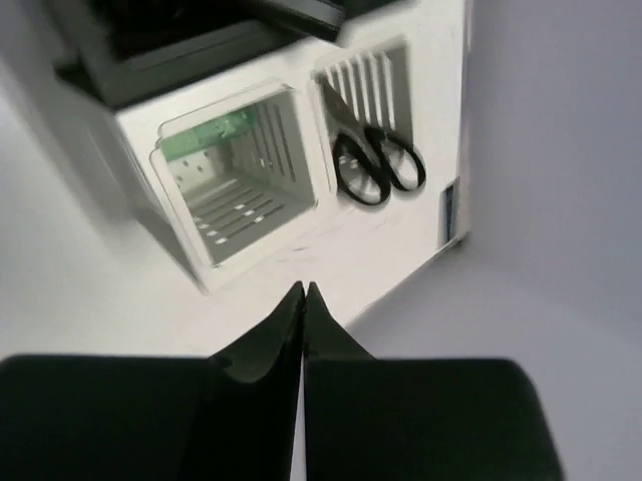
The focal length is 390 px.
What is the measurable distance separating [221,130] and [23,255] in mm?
164

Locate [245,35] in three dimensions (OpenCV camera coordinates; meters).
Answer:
(-0.035, -0.098, 0.182)

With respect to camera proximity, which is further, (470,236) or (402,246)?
(470,236)

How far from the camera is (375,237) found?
512 millimetres

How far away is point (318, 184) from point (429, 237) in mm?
390

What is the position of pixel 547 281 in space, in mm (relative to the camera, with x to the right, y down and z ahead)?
(355, 54, 612)

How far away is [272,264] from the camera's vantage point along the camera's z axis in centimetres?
41.8

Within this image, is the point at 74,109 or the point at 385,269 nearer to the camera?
the point at 74,109

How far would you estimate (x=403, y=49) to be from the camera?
0.248 m

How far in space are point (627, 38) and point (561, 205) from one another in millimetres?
211

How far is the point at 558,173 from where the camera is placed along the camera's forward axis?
19.92 inches

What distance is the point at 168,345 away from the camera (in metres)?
0.374

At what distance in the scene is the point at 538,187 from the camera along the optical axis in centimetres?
54.1

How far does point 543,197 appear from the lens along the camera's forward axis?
543mm

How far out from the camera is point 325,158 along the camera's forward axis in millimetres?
238

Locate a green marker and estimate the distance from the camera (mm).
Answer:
(205, 133), 257 mm

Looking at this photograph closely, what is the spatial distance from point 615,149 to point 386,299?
33.7 cm

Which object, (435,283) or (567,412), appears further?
(435,283)
